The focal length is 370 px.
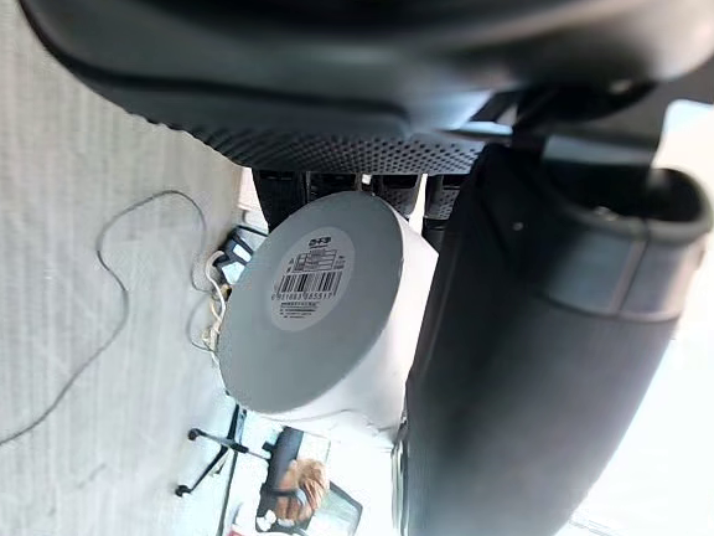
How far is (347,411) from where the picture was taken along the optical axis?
0.08 meters

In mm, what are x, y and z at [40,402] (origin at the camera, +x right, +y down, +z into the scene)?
(-837, 357, 980)

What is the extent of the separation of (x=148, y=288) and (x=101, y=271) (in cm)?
20.9

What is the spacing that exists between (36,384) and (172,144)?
0.76 metres

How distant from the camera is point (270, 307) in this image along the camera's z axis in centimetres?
10.7

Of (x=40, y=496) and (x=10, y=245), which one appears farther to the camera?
(x=40, y=496)

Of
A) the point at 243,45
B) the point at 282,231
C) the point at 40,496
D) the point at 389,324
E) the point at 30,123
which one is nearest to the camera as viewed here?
the point at 243,45

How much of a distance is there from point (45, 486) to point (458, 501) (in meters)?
1.49

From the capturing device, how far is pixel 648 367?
4.5 centimetres

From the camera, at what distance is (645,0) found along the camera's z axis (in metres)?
0.04

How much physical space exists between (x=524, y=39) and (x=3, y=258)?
1.08 m

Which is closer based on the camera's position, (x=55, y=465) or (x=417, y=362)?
(x=417, y=362)

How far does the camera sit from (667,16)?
3.7 centimetres

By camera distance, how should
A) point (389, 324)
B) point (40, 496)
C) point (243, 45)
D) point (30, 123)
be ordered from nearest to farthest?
1. point (243, 45)
2. point (389, 324)
3. point (30, 123)
4. point (40, 496)

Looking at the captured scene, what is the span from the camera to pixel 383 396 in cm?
8.1

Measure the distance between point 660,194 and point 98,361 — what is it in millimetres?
1399

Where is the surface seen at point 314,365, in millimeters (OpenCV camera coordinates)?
(-10, 23, 85)

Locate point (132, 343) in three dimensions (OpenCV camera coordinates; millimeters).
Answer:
(-759, 255, 1263)

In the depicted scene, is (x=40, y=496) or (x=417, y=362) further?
(x=40, y=496)

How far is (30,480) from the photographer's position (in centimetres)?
100.2

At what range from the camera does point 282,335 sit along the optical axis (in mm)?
98

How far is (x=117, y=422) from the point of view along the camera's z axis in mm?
1289
